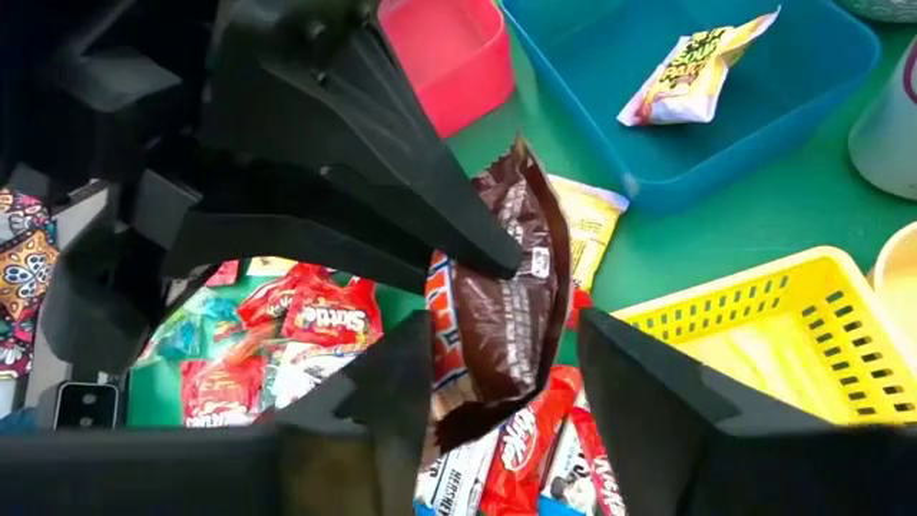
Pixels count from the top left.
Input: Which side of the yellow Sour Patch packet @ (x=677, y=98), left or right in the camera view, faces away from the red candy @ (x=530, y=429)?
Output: Right.
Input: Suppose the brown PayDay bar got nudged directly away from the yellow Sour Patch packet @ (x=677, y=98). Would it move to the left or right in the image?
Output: Left.
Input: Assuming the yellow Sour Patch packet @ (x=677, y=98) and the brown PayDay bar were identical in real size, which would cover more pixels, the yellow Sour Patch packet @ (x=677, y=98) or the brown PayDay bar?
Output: The brown PayDay bar.
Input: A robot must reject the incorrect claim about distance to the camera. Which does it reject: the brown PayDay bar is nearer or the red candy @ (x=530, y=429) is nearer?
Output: The red candy is nearer.
